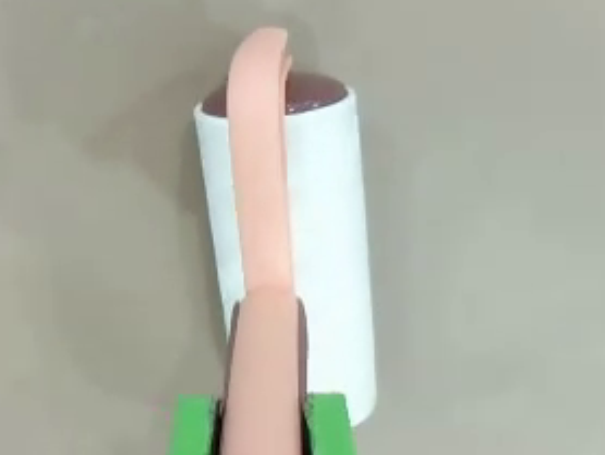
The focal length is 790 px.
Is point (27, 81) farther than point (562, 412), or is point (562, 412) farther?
point (562, 412)

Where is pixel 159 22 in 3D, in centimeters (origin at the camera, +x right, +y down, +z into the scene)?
(-4.1, -5.9, 22.0)

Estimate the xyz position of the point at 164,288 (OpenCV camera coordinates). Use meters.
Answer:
(-0.043, 0.019, 0.245)

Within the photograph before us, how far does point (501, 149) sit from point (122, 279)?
142 millimetres

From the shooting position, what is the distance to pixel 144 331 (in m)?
0.25

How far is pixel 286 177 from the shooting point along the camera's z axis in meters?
0.18

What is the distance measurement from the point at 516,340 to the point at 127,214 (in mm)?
170

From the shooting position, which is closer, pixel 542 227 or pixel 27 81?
pixel 27 81

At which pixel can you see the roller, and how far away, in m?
[288, 242], 0.179 m

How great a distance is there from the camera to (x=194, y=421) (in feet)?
0.45

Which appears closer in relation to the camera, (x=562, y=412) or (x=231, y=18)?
(x=231, y=18)

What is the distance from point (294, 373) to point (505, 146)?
16.3cm

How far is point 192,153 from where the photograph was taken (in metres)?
0.24

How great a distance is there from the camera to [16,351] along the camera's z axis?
0.23 m

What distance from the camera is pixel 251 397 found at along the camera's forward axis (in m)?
0.14

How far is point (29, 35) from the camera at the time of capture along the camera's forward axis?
0.21 m

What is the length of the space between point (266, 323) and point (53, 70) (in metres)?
0.10

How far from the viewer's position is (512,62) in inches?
10.73
